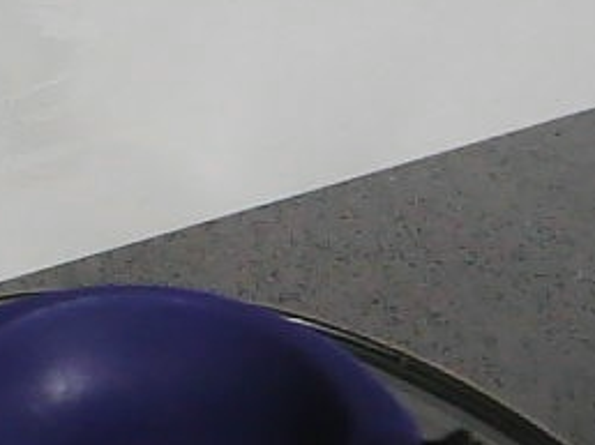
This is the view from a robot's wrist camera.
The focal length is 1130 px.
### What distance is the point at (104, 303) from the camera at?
That's 130 mm.

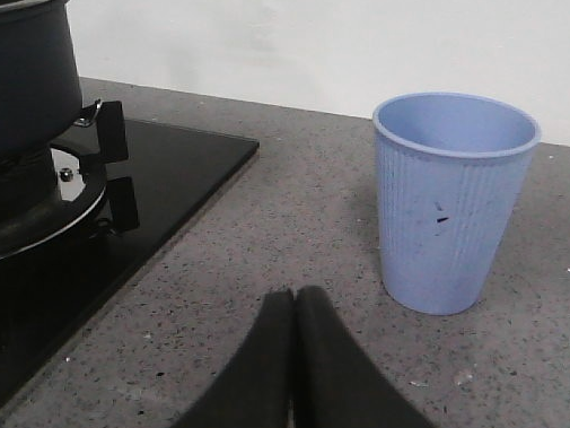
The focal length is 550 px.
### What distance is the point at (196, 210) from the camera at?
That's 409 mm.

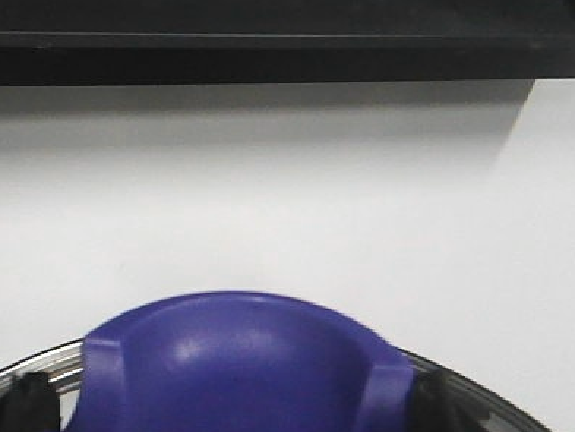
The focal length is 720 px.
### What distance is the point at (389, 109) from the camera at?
That's 445 mm.

